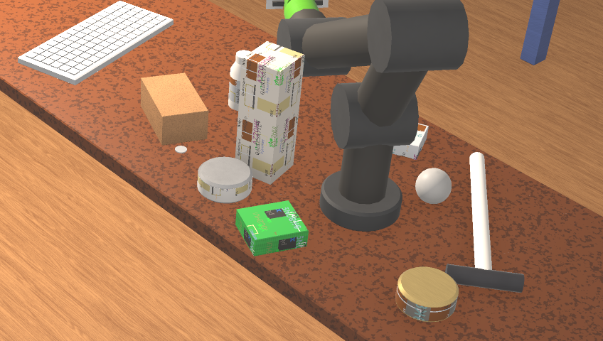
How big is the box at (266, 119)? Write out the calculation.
Actual size: about 21.7 cm
Endpoints: (260, 179), (274, 44)
Apparent size = sqrt((274 - 260)^2 + (179 - 44)^2) = 136 px
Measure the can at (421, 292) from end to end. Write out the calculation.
Actual size: about 8.3 cm
Endpoints: (397, 287), (456, 301)
Apparent size = sqrt((456 - 397)^2 + (301 - 287)^2) = 61 px
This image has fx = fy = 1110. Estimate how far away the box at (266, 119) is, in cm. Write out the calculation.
Depth = focal length * actual size / apparent size = 1110 * 21.7 / 136 = 177.1 cm
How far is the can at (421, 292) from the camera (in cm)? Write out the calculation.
Depth = focal length * actual size / apparent size = 1110 * 8.3 / 61 = 151.0 cm
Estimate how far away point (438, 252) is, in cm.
165.2
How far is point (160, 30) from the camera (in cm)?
213.9
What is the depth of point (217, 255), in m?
2.63
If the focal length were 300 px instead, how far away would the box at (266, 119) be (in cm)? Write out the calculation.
Depth = focal length * actual size / apparent size = 300 * 21.7 / 136 = 47.9 cm
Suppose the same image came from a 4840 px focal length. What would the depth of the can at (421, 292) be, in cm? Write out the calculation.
Depth = focal length * actual size / apparent size = 4840 * 8.3 / 61 = 658.6 cm
